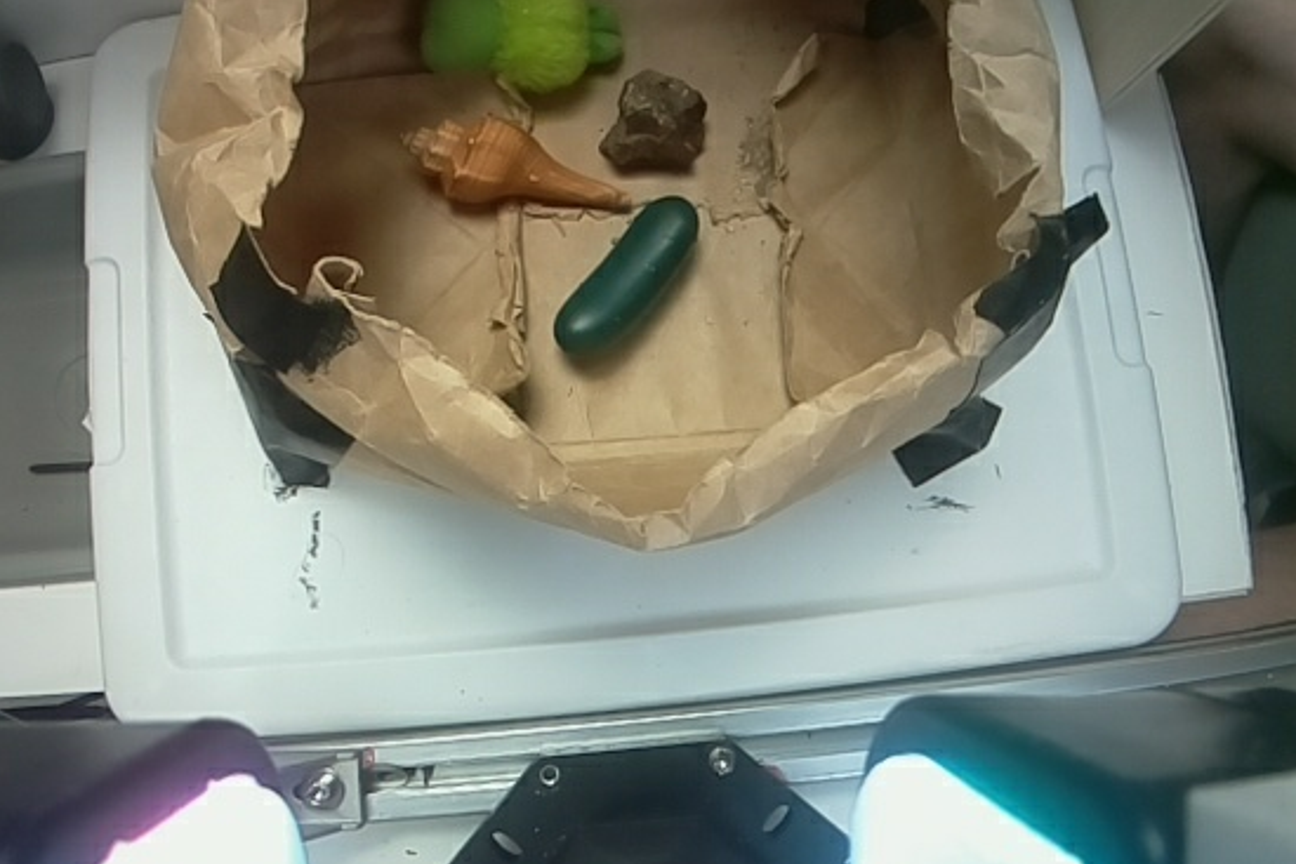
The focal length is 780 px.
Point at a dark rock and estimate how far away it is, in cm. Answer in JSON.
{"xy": [651, 121], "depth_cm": 27.8}
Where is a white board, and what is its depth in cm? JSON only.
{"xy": [656, 603], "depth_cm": 28.5}
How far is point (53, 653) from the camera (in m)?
0.30
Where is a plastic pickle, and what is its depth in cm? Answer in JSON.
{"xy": [625, 276], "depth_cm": 27.9}
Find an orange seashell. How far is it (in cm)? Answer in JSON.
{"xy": [503, 161], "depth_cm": 27.9}
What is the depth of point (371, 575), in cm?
28.9
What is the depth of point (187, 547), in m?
0.29
